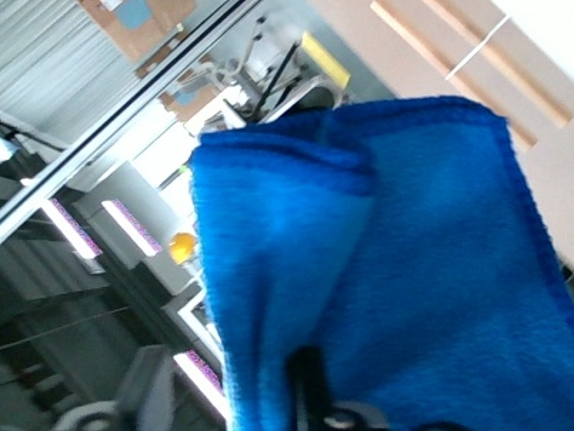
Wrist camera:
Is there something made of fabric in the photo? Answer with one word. Yes
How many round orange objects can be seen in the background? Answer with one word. One
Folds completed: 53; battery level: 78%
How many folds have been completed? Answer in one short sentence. 53 folds have been completed.
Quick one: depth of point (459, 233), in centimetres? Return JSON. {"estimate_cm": 17.7}
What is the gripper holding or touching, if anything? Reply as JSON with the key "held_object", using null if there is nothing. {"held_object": "blue cloth"}
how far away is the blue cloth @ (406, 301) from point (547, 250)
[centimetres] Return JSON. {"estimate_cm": 5.1}
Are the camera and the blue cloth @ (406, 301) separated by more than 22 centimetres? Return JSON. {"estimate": false}
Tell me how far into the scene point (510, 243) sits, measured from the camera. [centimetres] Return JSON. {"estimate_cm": 17.9}
